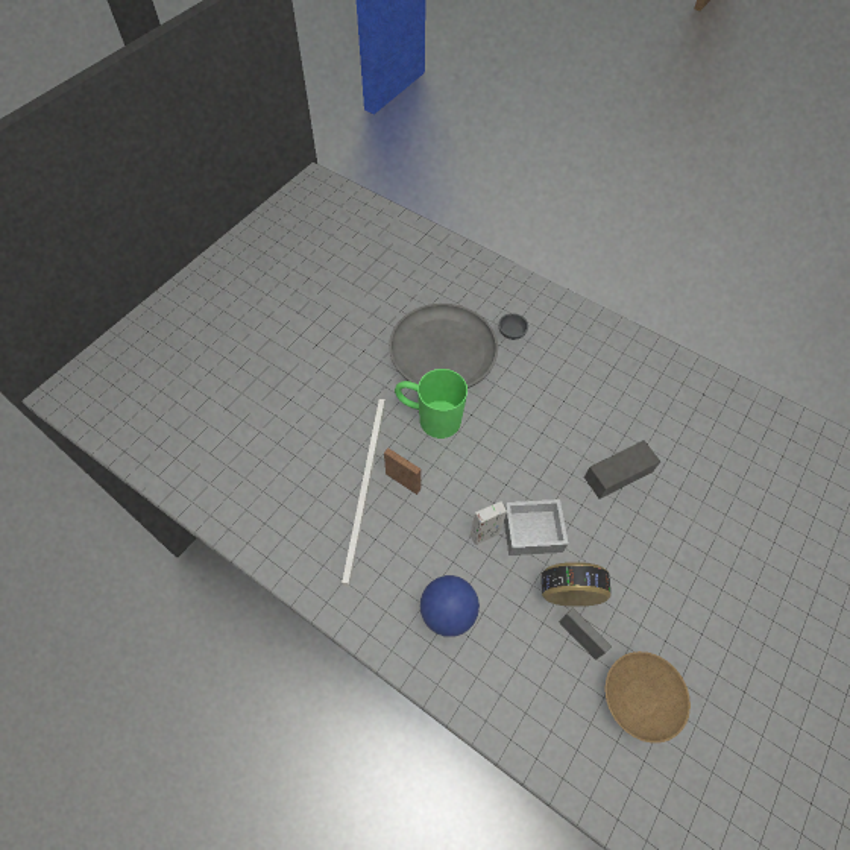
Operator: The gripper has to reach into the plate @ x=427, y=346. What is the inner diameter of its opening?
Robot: 16.8 cm
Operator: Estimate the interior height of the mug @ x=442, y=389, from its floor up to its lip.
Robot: 8.1 cm
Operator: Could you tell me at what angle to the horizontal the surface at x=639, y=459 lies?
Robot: 0°
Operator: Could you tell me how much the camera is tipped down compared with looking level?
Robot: 60°
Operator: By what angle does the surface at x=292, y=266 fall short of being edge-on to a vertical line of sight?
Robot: 90°
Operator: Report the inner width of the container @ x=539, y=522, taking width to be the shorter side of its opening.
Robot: 5.4 cm
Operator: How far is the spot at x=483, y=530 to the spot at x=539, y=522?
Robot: 10.0 cm
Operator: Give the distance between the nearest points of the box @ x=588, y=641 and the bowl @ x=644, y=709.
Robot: 1.6 cm
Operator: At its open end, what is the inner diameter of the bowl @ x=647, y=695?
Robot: 9.6 cm
